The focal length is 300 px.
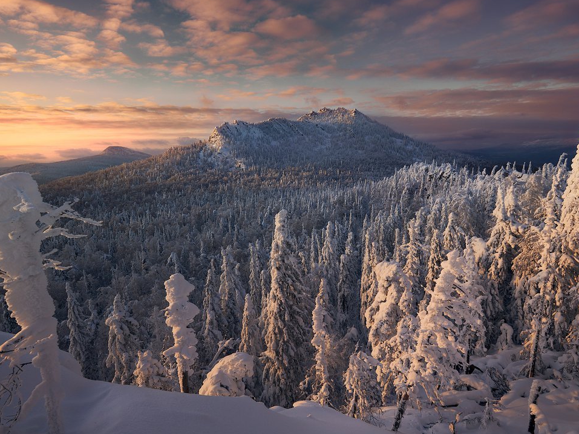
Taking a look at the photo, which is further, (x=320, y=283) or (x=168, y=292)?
(x=320, y=283)

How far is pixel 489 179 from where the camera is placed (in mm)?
55856

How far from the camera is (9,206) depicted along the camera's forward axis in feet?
18.6

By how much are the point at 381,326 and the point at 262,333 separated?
652 inches

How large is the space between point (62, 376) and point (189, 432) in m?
3.64

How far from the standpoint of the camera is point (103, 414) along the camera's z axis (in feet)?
19.8

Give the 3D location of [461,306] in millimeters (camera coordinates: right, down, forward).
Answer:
(6312, 3288, 10478)

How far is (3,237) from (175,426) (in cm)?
451

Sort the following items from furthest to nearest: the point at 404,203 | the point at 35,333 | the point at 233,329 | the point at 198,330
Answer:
1. the point at 404,203
2. the point at 198,330
3. the point at 233,329
4. the point at 35,333

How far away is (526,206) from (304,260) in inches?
1192

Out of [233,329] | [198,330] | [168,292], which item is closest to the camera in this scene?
[168,292]

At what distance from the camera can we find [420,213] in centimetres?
4668

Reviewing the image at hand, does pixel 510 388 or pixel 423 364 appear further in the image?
pixel 510 388

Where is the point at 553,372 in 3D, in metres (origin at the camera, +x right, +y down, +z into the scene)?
(15.52, 9.17, 16.45)

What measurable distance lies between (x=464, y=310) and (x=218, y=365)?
11.5 m

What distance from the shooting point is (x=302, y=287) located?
2206cm

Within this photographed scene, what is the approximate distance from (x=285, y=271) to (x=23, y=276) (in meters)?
16.5

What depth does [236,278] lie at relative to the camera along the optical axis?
33240 mm

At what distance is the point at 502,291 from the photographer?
24.0m

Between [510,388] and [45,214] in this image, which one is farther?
[510,388]

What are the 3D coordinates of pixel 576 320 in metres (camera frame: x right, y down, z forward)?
(13.60, 4.89, 13.16)

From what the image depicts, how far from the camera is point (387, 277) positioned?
15.9 metres

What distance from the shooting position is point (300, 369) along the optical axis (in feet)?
75.7
